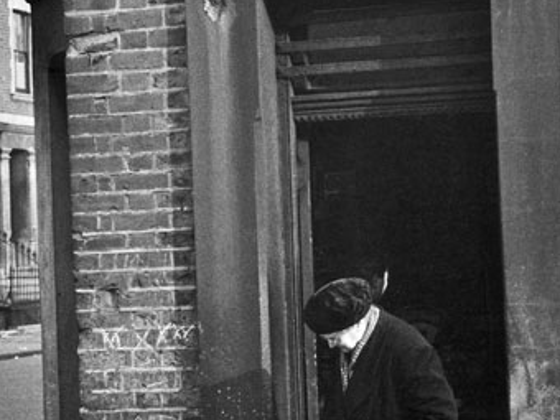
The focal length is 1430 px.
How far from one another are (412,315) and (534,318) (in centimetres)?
114

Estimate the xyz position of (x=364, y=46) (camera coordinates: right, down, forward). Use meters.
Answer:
(0.38, -0.74, 6.62)

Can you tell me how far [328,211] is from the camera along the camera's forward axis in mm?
7247

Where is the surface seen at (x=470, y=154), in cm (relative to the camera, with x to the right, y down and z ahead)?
(92, -27, 701)

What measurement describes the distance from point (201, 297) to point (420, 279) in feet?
4.33

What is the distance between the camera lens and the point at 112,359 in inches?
258

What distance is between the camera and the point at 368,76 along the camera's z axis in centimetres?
665

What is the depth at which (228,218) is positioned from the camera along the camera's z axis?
250 inches

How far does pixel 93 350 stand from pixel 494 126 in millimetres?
2118

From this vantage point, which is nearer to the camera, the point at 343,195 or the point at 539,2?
the point at 539,2

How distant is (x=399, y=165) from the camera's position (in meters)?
7.13

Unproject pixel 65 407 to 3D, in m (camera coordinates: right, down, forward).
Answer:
(-1.28, 1.18, 8.42)

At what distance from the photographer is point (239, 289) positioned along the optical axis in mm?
6351

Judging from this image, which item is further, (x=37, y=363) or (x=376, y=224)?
(x=37, y=363)

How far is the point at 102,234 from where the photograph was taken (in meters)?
6.57

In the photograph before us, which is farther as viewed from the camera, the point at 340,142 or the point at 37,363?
the point at 37,363

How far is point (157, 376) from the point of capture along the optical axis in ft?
21.3

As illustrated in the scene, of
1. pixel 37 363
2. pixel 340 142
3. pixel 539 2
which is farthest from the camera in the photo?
pixel 37 363

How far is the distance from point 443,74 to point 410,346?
1399 millimetres

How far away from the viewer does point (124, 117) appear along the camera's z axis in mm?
6551

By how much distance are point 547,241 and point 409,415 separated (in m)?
0.98

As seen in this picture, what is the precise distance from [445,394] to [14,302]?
2926 cm

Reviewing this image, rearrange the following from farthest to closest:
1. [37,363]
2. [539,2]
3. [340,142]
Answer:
[37,363] > [340,142] > [539,2]
